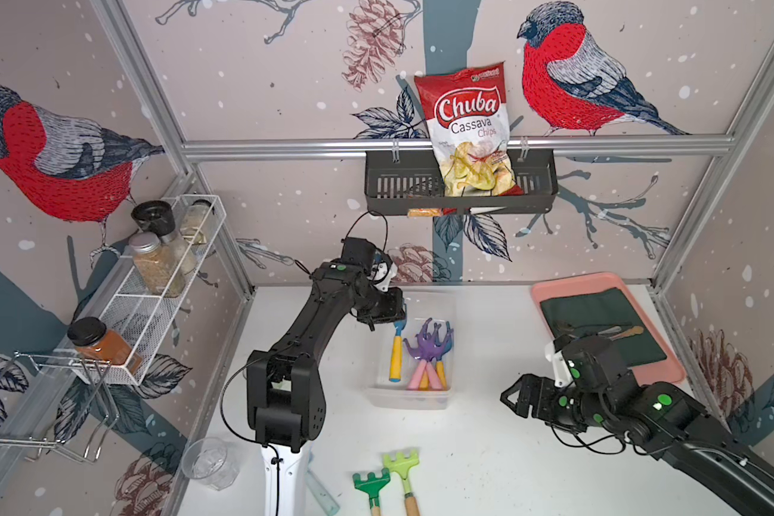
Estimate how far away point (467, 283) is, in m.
1.28
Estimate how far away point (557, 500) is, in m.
0.86
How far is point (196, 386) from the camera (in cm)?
103.0
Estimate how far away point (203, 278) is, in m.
1.08
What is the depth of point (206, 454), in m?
0.88
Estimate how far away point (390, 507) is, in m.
0.84
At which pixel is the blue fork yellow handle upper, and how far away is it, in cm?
(442, 351), 104.9 cm
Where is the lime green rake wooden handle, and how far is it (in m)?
(403, 464), 0.903 m
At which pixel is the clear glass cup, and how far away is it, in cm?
(211, 461), 89.5 cm
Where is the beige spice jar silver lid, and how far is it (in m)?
(160, 262), 0.730 m
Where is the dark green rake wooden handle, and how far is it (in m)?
(372, 485), 0.869 m
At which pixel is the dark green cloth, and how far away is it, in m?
(606, 315), 1.151 m
